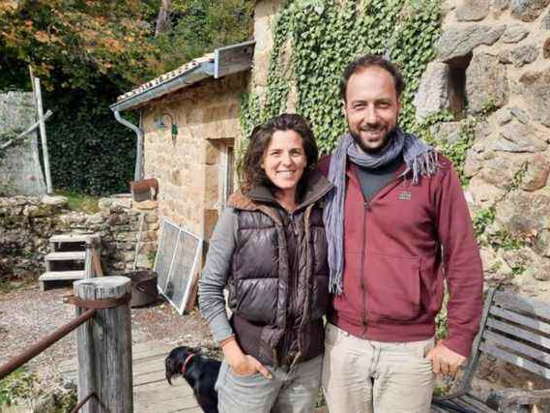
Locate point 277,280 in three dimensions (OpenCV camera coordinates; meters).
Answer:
(0.01, 0.26, 1.59)

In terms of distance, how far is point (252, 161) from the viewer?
5.69 feet

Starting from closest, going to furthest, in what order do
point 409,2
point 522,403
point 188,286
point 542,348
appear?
1. point 522,403
2. point 542,348
3. point 409,2
4. point 188,286

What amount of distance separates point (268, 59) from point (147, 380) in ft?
10.2

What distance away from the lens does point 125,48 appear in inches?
458

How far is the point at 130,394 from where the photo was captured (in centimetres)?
195

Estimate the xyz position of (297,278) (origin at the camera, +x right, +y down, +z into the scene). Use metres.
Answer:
(0.08, 0.25, 1.62)

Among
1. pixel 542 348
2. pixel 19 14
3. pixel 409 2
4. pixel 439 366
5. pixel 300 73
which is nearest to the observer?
pixel 439 366

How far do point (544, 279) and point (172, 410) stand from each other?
8.47 feet

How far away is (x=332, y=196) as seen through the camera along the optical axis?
173 cm

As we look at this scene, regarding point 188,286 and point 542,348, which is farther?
point 188,286

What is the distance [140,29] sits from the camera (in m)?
12.6

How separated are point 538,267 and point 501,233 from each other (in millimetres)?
264

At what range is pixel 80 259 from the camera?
744cm

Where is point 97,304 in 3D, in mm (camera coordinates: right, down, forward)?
(-676, 371, 1752)

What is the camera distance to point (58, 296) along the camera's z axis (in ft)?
22.9

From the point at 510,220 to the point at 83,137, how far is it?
11.1 metres

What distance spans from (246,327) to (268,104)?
313cm

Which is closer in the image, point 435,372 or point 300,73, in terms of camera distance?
point 435,372

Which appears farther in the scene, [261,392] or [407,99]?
[407,99]

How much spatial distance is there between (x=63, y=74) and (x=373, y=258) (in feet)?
40.2

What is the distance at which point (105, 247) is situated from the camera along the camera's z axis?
776 cm

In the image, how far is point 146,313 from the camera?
6.23 metres
